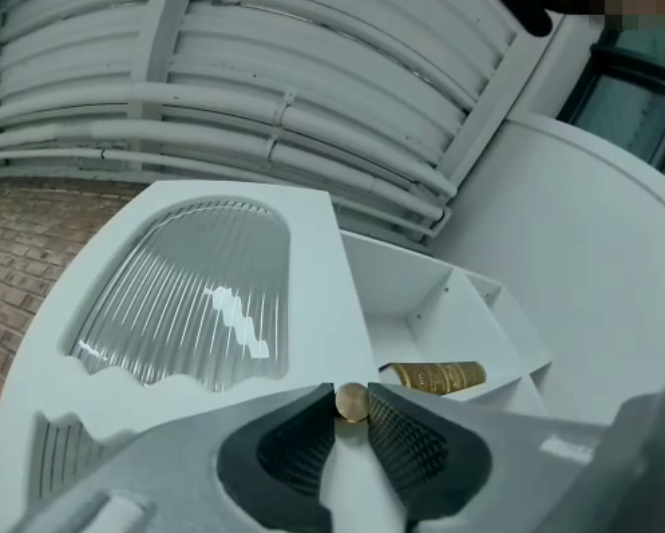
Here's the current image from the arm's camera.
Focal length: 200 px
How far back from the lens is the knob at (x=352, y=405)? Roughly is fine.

around 99 millimeters

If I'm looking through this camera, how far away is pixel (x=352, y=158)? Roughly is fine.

around 1202 millimeters

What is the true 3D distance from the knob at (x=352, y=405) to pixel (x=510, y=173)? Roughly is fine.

around 1413 millimeters

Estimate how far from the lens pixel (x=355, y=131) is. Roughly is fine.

around 793 millimeters

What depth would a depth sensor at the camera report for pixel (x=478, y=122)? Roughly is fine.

around 964 millimeters

